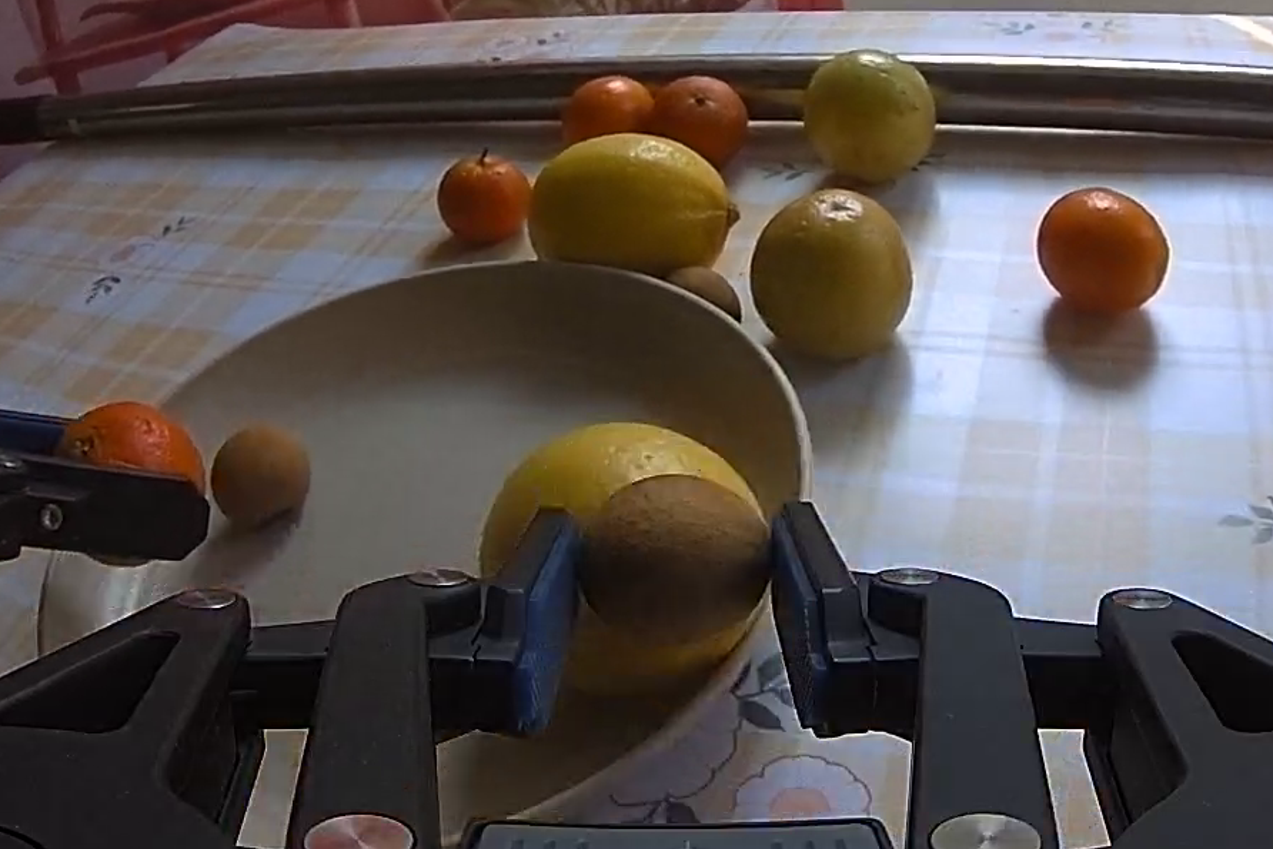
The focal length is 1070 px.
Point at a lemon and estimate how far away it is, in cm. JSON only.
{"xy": [624, 200], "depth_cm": 31.7}
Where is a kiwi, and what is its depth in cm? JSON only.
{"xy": [671, 554], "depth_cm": 13.3}
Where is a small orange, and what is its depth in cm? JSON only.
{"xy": [1099, 244], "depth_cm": 28.8}
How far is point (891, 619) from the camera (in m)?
0.100
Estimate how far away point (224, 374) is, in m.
0.308
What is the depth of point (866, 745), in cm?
20.0
